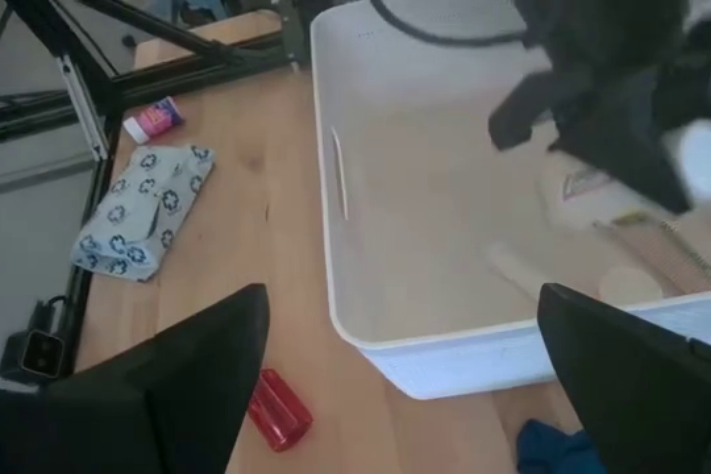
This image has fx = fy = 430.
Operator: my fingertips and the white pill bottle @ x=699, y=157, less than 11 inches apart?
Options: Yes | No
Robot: Yes
